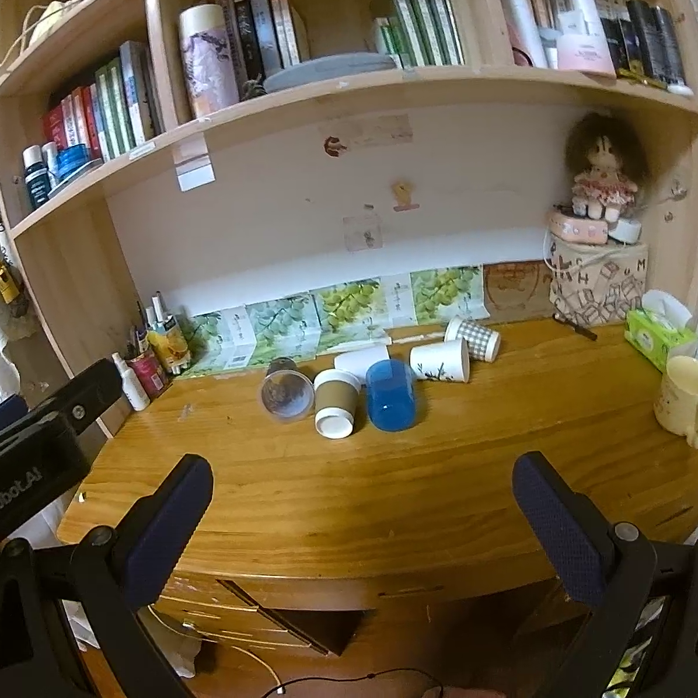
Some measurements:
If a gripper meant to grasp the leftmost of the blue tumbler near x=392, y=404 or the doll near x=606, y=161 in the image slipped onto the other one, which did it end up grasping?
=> the doll
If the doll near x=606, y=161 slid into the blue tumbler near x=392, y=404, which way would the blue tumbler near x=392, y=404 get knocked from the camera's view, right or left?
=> left
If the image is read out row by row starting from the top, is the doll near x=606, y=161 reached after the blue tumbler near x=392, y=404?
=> no
